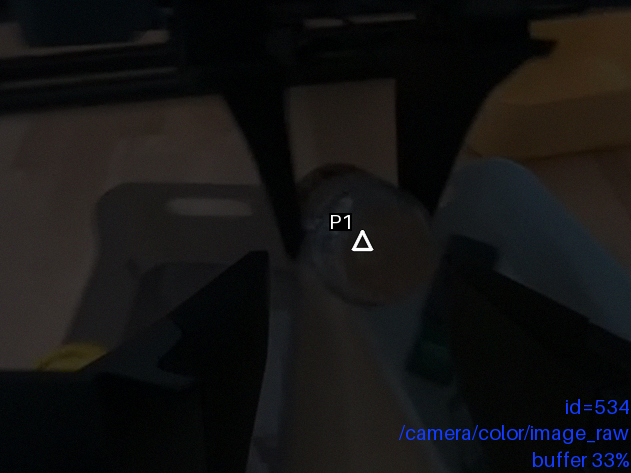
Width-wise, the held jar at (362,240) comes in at 3.9 cm.
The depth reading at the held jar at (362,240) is 15.9 cm.
